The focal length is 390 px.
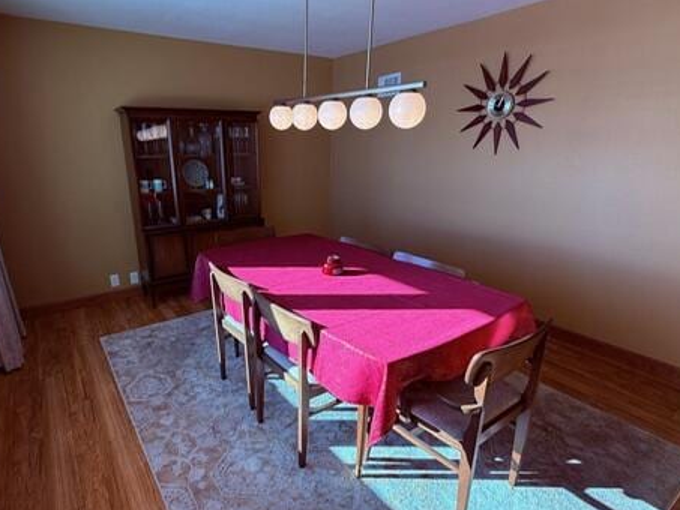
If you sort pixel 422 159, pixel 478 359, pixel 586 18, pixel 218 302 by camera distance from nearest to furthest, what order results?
pixel 478 359 < pixel 218 302 < pixel 586 18 < pixel 422 159

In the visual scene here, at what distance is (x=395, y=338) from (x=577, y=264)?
2.11 m

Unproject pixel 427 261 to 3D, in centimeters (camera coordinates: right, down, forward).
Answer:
(51, 4, 251)

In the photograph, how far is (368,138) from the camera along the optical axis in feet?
14.6

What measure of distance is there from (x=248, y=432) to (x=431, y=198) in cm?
275

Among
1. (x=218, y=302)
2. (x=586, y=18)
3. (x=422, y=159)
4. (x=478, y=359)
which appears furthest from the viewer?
(x=422, y=159)

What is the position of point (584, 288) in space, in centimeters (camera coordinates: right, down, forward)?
(171, 25, 305)

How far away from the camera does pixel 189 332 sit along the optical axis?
302 cm

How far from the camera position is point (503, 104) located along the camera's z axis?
3.27 metres

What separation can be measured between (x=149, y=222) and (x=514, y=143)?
122 inches

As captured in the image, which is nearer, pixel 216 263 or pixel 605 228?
pixel 216 263

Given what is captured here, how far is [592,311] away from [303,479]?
2.39m

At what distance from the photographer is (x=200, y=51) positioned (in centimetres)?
363

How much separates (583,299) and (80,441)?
3.35 metres

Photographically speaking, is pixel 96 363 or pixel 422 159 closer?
pixel 96 363

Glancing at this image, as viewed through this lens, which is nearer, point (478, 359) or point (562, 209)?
point (478, 359)

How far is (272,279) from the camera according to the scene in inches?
84.0

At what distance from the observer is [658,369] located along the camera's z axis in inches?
110

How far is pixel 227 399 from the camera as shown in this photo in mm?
2268

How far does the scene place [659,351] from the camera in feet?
9.18

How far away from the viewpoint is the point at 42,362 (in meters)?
2.48

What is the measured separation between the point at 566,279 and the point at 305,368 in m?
2.34

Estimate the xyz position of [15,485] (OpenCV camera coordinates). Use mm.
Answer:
(-1464, 1040, 1589)
